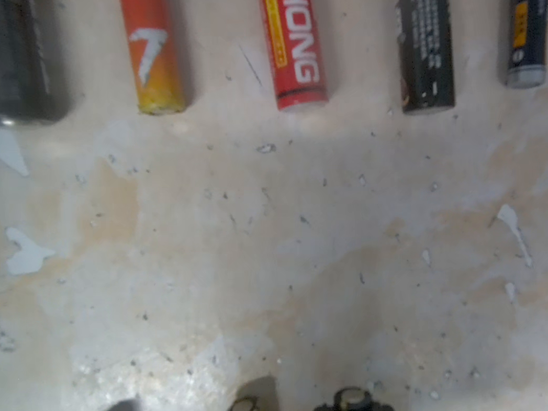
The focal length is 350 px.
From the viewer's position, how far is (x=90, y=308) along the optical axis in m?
0.105

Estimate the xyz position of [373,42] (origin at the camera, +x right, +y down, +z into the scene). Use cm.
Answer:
(2.8, -4.1, 9.5)

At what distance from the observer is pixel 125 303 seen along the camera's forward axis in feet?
0.343

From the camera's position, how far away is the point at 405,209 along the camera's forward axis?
0.098 metres

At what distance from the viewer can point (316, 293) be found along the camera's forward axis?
10.1 cm

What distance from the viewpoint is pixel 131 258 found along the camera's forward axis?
0.339 ft

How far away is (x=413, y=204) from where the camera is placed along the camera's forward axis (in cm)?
9.8

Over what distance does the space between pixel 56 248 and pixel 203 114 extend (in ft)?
0.168

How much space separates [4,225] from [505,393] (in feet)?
0.498

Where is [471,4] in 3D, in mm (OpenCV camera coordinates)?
(55, -52, 93)

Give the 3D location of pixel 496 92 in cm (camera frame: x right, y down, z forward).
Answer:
(6.5, -3.0, 9.4)

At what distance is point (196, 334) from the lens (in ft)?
0.341

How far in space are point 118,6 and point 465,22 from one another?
0.091 m

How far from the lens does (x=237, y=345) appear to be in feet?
0.339

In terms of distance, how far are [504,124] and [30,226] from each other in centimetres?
13.3

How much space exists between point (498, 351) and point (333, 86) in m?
0.091

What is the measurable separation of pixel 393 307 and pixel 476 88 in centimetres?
6.4

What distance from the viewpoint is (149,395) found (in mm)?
106
